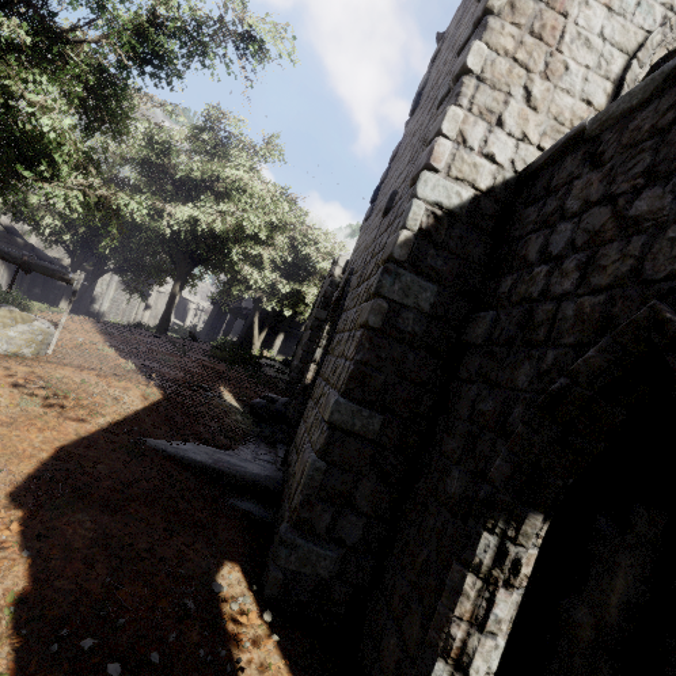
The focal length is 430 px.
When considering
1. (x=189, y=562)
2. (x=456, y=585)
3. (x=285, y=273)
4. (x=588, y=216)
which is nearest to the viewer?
(x=456, y=585)

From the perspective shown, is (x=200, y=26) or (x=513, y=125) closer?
(x=513, y=125)

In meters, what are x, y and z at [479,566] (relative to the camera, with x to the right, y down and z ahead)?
(1.08, 1.74, 3.21)

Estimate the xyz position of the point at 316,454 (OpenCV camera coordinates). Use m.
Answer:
(-0.24, 1.39, 5.12)

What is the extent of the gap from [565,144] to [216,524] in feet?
19.9

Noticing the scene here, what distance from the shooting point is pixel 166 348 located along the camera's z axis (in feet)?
45.5

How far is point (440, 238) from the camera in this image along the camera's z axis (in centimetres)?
525

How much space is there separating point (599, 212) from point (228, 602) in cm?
504

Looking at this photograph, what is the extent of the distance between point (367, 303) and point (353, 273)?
3532mm

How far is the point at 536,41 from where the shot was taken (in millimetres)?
5466

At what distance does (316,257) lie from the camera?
24950mm

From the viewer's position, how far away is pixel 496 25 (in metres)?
5.40

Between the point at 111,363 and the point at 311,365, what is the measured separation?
459cm

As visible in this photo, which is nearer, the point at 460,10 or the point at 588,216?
the point at 588,216

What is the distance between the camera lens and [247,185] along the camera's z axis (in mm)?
14104

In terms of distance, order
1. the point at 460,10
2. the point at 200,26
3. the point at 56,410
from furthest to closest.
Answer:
1. the point at 460,10
2. the point at 56,410
3. the point at 200,26

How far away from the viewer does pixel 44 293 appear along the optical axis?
74.8ft

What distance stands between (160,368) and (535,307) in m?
9.33

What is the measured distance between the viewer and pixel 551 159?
467 centimetres

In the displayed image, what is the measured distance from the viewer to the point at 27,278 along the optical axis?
20953mm

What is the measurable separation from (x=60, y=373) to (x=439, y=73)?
27.0 ft

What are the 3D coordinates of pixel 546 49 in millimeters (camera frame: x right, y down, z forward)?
(2611, -3592, 5482)

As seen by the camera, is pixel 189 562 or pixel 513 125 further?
pixel 513 125
